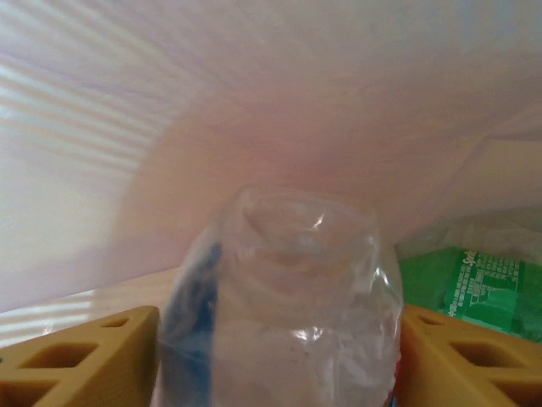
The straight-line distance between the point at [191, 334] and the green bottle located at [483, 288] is 16 centimetres.
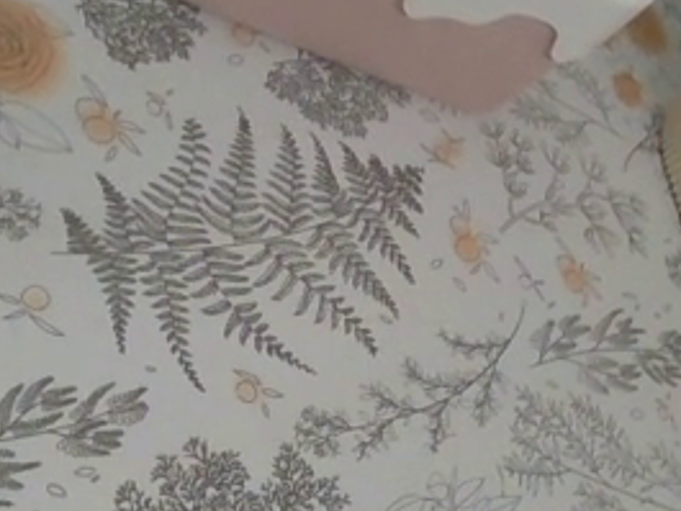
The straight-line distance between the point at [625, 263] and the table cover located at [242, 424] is 22 centimetres.
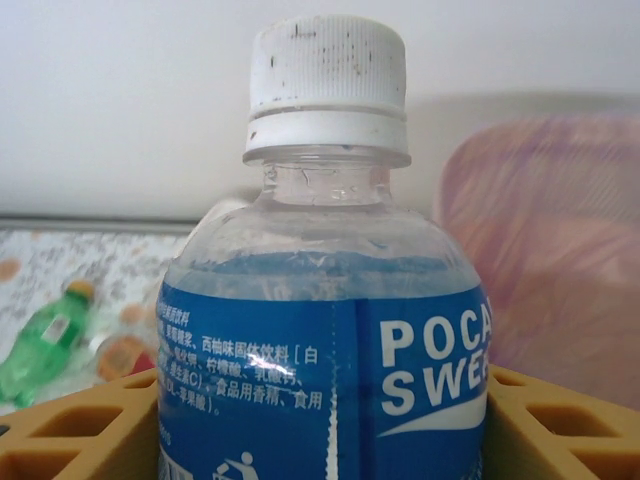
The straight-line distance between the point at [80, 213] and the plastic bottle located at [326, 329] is 72 centimetres.
